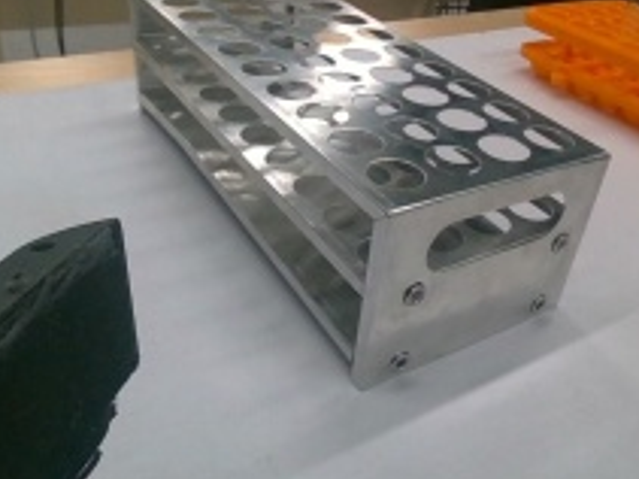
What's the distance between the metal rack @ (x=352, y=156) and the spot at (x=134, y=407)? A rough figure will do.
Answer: 11 cm
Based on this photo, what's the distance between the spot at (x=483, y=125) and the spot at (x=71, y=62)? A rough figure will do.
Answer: 37 cm
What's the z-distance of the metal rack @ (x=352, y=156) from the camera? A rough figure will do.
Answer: 21 cm
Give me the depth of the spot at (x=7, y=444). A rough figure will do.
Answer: 7 cm
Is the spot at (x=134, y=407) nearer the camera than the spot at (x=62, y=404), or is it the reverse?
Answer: The spot at (x=62, y=404)
